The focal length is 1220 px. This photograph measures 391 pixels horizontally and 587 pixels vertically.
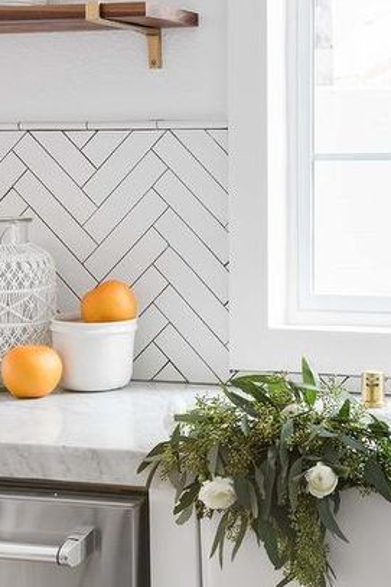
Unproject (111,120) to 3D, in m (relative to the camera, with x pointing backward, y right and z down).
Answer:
(-2.29, -0.16, -0.33)

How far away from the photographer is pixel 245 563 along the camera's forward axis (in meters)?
1.68

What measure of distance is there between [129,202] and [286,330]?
1.27 ft

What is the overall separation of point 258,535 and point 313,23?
104 cm

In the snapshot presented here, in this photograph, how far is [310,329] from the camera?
2.19 m

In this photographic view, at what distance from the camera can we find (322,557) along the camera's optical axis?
1.61m

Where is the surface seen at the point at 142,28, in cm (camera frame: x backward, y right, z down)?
(-217, -10, -48)

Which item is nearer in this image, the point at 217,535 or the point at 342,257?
the point at 217,535

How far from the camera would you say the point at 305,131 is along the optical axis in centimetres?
224

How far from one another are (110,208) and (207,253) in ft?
0.68

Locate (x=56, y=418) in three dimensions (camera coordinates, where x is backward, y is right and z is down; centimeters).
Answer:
(-198, -22, 20)

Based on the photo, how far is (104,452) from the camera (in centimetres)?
177

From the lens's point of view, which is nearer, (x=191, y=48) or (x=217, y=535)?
(x=217, y=535)

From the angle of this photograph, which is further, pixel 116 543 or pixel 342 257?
pixel 342 257

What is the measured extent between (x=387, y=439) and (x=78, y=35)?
3.47ft

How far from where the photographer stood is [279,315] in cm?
225

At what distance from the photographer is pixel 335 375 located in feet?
7.13

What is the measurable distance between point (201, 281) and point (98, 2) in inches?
21.7

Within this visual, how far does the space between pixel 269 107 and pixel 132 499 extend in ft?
2.56

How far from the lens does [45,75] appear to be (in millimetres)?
2321

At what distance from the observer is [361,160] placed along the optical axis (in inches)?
87.6
